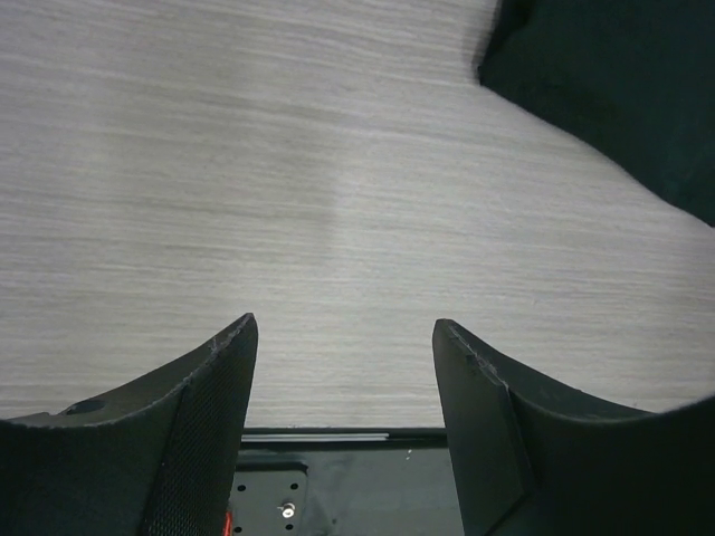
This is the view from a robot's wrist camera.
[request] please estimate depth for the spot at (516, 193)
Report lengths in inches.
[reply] Approx. 12.4 inches
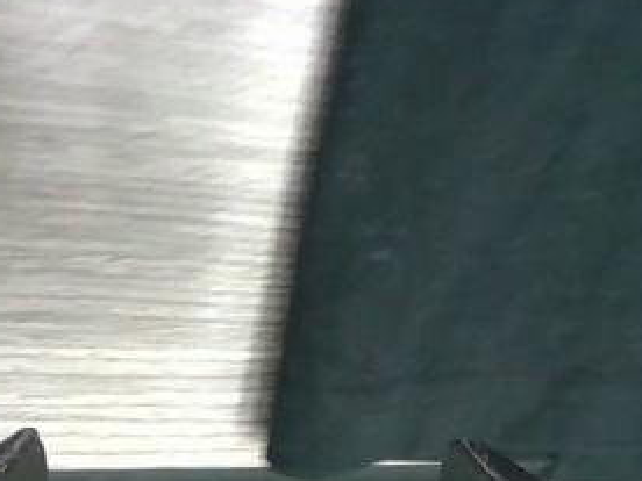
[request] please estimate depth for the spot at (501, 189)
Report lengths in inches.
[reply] Approx. 8.0 inches
